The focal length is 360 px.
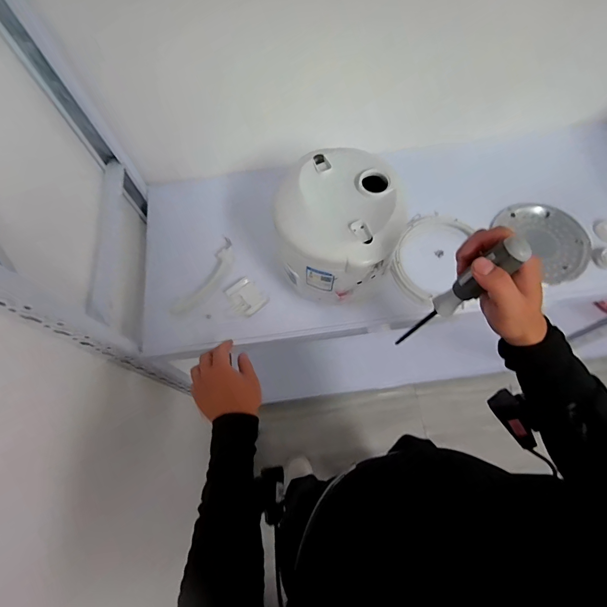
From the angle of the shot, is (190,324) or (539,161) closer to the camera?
(190,324)

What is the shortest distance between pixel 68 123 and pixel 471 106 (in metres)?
0.947

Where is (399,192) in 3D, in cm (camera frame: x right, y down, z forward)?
(14.0, -16.2, 52.8)

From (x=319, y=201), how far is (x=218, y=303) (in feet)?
1.034

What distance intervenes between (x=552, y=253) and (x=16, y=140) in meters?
0.932

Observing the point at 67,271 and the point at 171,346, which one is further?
the point at 171,346

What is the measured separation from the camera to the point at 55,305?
1.676 ft

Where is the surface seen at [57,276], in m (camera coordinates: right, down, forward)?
(-0.366, -0.040, 0.539)

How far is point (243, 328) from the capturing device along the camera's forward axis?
74.2 cm

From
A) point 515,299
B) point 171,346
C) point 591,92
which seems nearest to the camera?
point 515,299

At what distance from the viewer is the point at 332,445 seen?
1544 millimetres

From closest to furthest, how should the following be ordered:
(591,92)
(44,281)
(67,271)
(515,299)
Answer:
(515,299) < (44,281) < (67,271) < (591,92)

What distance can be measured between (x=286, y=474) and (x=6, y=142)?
54.90 inches

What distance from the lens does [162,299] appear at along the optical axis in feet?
2.372

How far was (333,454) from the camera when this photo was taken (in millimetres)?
1531

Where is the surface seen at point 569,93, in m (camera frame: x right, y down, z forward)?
(0.649, -0.511, 0.883)

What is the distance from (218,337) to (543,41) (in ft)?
3.392

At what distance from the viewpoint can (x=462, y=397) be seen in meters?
1.464

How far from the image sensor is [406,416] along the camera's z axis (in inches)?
60.81

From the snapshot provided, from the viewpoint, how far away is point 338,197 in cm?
54.2

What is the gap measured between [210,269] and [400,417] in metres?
1.149

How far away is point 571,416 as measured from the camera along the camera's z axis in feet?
1.316

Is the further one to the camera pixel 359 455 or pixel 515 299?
pixel 359 455
